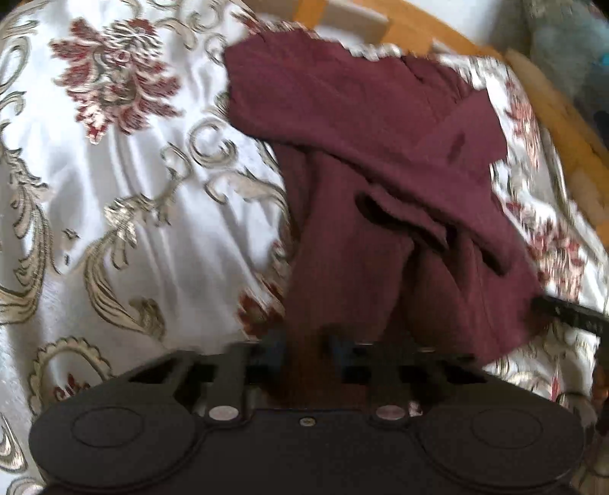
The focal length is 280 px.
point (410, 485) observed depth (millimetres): 37
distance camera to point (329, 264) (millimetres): 175
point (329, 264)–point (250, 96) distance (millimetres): 203
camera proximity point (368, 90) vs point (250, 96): point (250, 96)
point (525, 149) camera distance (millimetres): 391
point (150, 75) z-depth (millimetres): 209
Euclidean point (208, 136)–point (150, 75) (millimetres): 103
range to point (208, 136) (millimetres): 229
